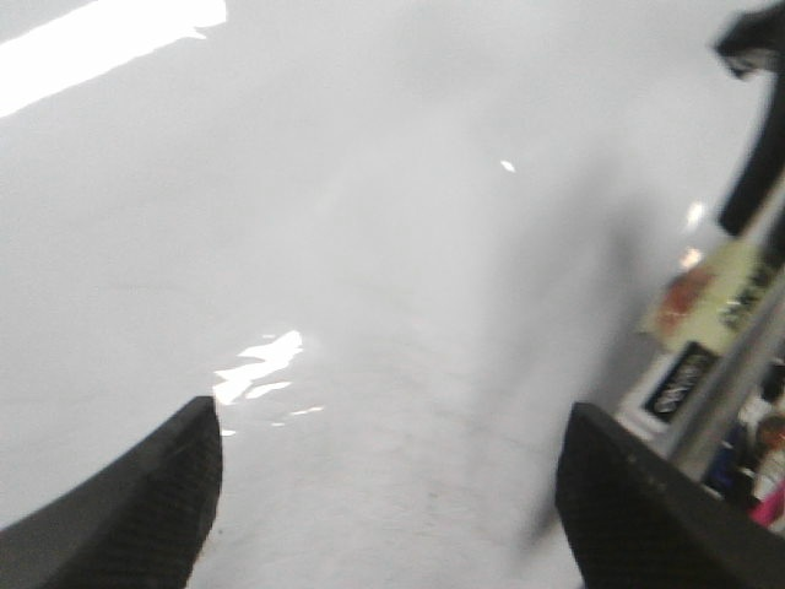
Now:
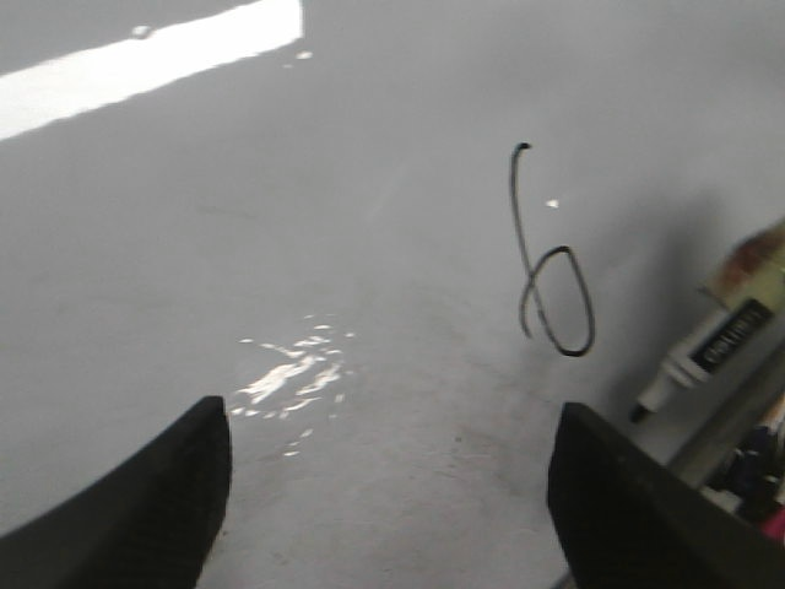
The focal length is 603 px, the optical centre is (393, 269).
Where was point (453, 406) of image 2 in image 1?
[425, 462]
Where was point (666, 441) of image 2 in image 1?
hidden
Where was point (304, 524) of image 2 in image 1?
out of view
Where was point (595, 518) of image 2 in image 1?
on the gripper
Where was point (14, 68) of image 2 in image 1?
out of view
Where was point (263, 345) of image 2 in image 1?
hidden
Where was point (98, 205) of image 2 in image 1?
out of view
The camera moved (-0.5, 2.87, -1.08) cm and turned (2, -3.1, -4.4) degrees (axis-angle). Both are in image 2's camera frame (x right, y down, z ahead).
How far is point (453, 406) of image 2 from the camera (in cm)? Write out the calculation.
Same point in image 1: (425, 462)
Lens distortion: small
With the camera's turn undone = (425, 462) rotated by (-2, 3.1, 4.4) degrees = (442, 489)
Shift in y = 489 − 406 = 83 px
Pixels from centre = 489 − 269 = 220 px
Depth = (focal length × move down − pixels from centre × move ahead) ÷ shift = (603 × 2.87 − 220 × (-1.08)) ÷ 83 = (1730.61 − (-237.6)) ÷ 83 = 1968.21 ÷ 83 = 23.7 cm
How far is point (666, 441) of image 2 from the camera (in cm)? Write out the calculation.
Same point in image 1: hidden, so can't triangulate
Estimated depth ≈ 28.4 cm
